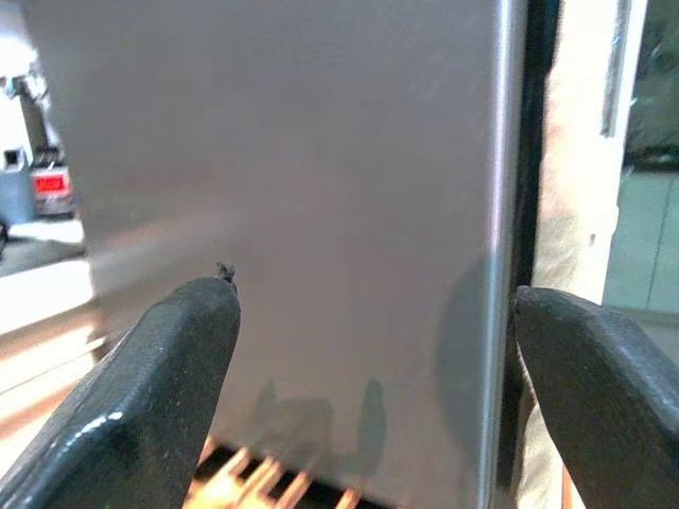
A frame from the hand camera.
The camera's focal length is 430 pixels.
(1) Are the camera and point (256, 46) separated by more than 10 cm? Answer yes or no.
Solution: yes
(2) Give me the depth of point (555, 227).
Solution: ~24.1 cm
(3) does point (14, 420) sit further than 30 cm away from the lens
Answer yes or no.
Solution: yes
